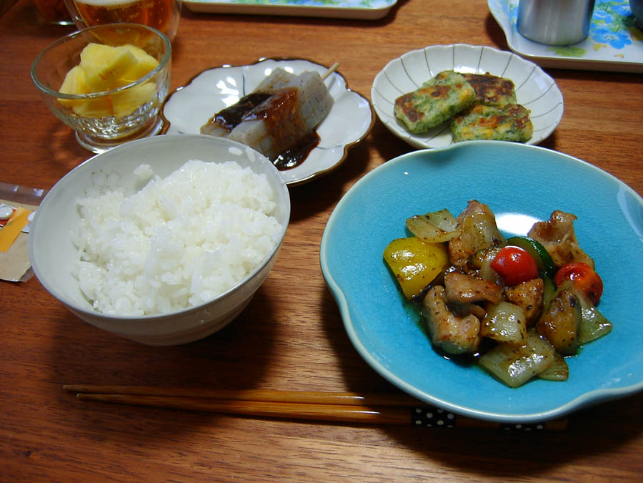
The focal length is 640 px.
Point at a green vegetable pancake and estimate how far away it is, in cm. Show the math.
Location: (434, 101)
Opposite edges: (399, 119), (469, 84)
Apparent size = sqrt((469 - 399)**2 + (119 - 84)**2) = 78 px
Actual size ~ 5.0 cm
Distance = focal length * actual size / apparent size = 640 * 5.0 / 78 = 41.0 cm
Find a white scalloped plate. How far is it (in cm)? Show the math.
Location: (244, 81)
Opposite edges: (170, 94), (370, 129)
Apparent size = sqrt((370 - 170)**2 + (129 - 94)**2) = 203 px
Actual size ~ 13.4 cm
Distance = focal length * actual size / apparent size = 640 * 13.4 / 203 = 42.2 cm
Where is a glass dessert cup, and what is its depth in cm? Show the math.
Location: (111, 104)
Opposite edges: (34, 84), (168, 88)
Apparent size = sqrt((168 - 34)**2 + (88 - 84)**2) = 134 px
Actual size ~ 8.7 cm
Distance = focal length * actual size / apparent size = 640 * 8.7 / 134 = 41.6 cm
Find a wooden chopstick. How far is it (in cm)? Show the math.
Location: (298, 406)
Opposite edges: (66, 388), (563, 423)
Apparent size = sqrt((563 - 66)**2 + (423 - 388)**2) = 498 px
Actual size ~ 23.4 cm
Distance = focal length * actual size / apparent size = 640 * 23.4 / 498 = 30.1 cm
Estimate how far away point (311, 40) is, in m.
0.517
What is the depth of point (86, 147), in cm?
43.0
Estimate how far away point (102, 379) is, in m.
0.318
